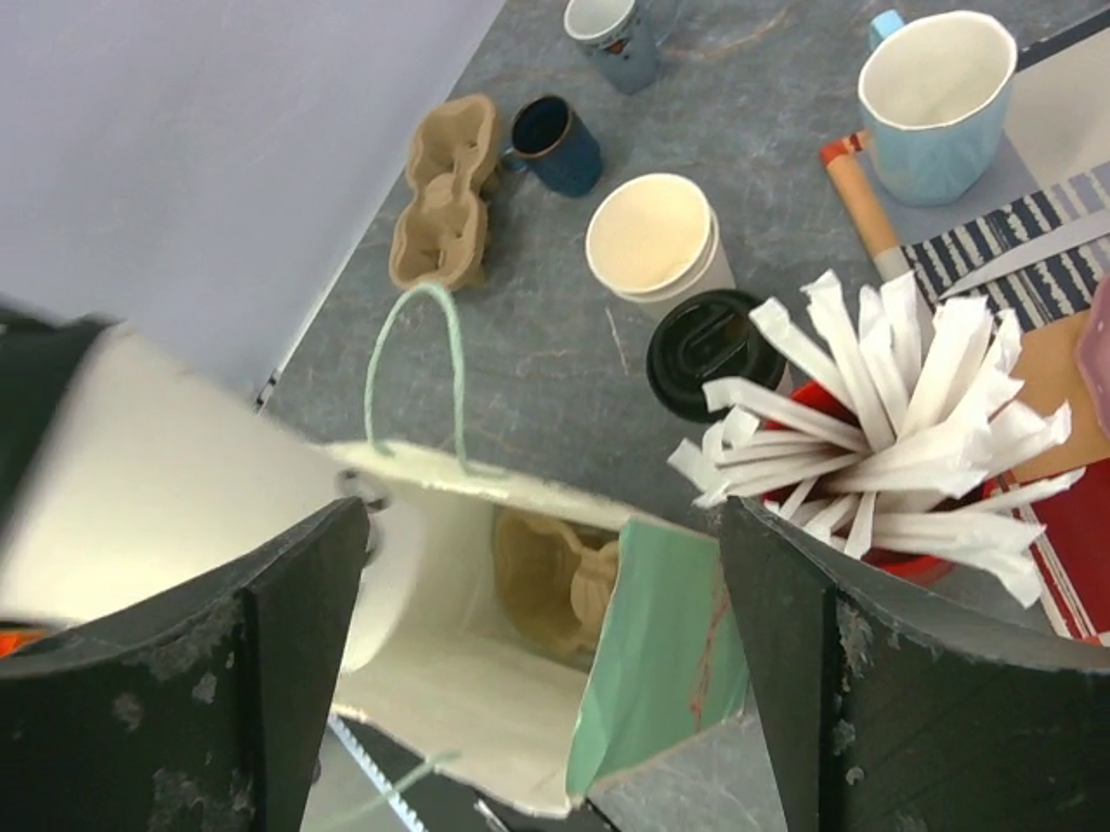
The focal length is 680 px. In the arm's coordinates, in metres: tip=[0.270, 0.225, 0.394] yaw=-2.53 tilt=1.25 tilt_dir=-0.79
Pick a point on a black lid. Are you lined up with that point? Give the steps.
Black lid: at (706, 338)
Where the gripper would land if it went straight down: (809, 610)
Offset right in the picture ≈ -0.022 m
Offset up in the picture ≈ 0.158 m
Picture right, in the arm's axes = (cos(yaw), sin(yaw)) = (cos(-2.53), sin(-2.53)) = (-0.819, -0.574)
Picture up, in the arm's axes = (-sin(yaw), cos(yaw)) = (0.574, -0.819)
Move = offset right × picture right + offset up × picture up = -0.022 × (-0.819, -0.574) + 0.158 × (0.574, -0.819) = (0.109, -0.117) m
Goal = tip + move = (0.270, 0.225) + (0.109, -0.117) = (0.379, 0.108) m
Length of the move = √(0.109² + (-0.117)²) = 0.160 m
Lined up (within 0.02 m)? 0.160 ≥ 0.02, so no
